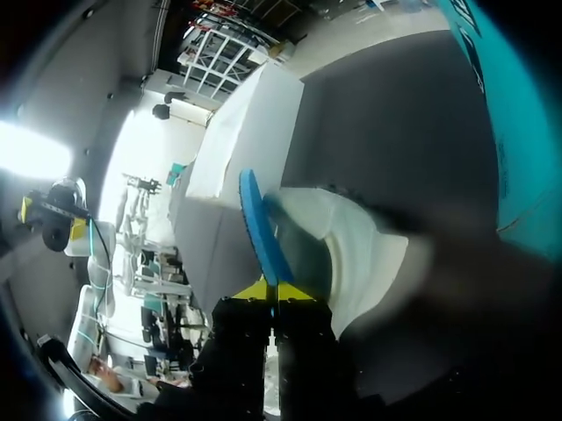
does the camera sit more than 6 centimeters from pixel (400,221)
Yes.
what is distance of pixel (125,186) to the camera
Answer in centimetres. Just the number.
116.1
Pixel (211,75) vs pixel (195,201), which is nearer the lens?
pixel (195,201)
What distance is there between pixel (188,296) and pixel (400,221) in centimetres? Just the number.
228.7
camera to pixel (188,296) distance pls
Answer in centimetres. Just the number.
186.7
i need the depth for pixel (173,164)
Answer in centimetres. Just the number.
262.9
What distance separates pixel (173,164) from pixel (195,201) in centimetres? Just the number.
224.6
Depth to pixel (241,244), please. Answer in centimetres. Just the number.
38.2
